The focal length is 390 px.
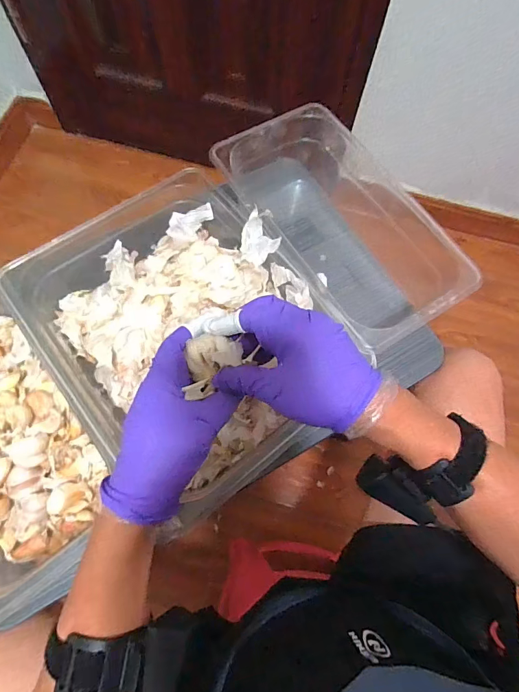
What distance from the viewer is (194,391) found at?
0.32 metres

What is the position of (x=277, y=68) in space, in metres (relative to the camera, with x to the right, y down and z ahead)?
(0.040, -0.632, 0.884)

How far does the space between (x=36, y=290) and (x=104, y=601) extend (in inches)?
11.87

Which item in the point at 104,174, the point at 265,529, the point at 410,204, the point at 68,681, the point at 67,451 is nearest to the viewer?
the point at 68,681

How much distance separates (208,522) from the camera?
0.85m

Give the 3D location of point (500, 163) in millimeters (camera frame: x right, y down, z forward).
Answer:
(605, -460, 974)

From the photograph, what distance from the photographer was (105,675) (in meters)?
0.25

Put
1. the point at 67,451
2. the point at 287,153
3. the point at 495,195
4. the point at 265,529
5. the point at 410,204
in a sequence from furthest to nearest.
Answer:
the point at 495,195, the point at 265,529, the point at 287,153, the point at 410,204, the point at 67,451

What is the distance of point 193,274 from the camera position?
440 mm

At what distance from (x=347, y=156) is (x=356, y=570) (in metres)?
0.55

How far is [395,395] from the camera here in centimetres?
30.9

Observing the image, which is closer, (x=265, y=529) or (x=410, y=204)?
(x=410, y=204)

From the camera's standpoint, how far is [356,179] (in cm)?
50.7

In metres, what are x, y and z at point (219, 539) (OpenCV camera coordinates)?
(-0.088, 0.425, 0.850)

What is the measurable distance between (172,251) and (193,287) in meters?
0.05

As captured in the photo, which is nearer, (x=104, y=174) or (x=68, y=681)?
(x=68, y=681)

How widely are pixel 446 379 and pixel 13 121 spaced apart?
1.33 m

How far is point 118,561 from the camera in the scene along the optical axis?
0.881ft

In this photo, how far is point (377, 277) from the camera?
523 millimetres

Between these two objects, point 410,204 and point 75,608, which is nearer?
point 75,608

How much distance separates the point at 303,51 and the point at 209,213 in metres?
0.60

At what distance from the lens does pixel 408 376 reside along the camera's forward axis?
47.4cm

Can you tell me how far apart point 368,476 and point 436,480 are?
0.201 feet
